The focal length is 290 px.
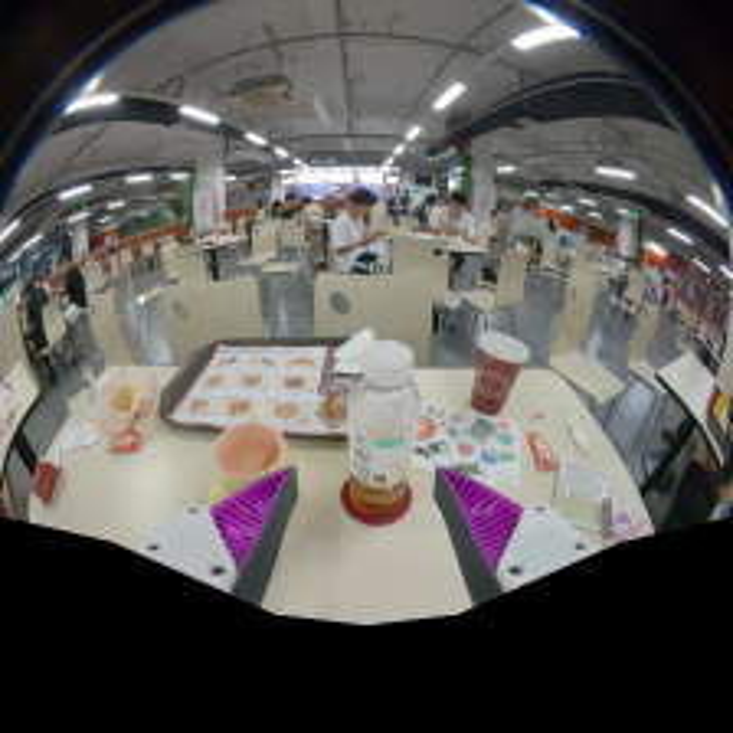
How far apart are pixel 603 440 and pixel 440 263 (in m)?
1.475

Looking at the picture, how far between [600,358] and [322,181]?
7513 millimetres

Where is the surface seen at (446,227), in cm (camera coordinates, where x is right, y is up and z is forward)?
(74.0, 128.3, 236.9)

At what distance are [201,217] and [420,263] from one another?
6981 mm

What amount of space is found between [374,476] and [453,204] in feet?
9.274

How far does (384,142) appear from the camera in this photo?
596.4 cm

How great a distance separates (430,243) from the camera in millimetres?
1627

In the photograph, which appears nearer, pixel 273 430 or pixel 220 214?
pixel 273 430

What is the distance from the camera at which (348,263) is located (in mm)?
2398

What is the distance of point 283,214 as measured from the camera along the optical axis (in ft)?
13.874

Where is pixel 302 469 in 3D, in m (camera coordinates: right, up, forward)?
(-0.088, -0.143, 0.369)

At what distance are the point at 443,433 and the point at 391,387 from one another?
0.248m

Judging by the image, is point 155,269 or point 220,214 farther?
point 220,214

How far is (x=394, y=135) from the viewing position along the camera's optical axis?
5740 mm

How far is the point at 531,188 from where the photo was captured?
5728 millimetres

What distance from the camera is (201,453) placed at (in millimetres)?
373

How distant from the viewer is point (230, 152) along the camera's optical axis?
17.895ft

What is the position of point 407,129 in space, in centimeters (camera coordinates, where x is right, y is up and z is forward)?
(102.2, 597.0, 527.9)

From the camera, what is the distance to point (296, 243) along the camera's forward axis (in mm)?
3498

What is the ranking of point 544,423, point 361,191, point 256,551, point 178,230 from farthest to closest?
point 178,230 > point 361,191 > point 544,423 > point 256,551

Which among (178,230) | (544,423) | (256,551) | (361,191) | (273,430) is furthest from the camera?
(178,230)

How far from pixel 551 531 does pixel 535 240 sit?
21.786 ft
